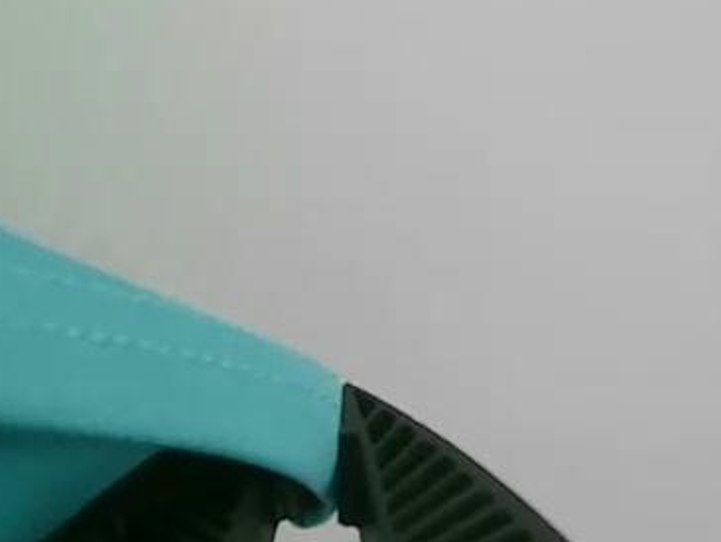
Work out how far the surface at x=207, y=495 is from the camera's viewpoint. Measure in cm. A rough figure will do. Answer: 10 cm
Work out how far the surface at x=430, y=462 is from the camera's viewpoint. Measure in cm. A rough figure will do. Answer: 11 cm
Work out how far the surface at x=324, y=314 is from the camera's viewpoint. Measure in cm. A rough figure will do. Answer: 28 cm
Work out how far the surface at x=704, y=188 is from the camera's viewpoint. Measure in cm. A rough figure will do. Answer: 26 cm
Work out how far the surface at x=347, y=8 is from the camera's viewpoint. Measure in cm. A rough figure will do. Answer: 25 cm
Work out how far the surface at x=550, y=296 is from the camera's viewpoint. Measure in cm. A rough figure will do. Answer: 27 cm
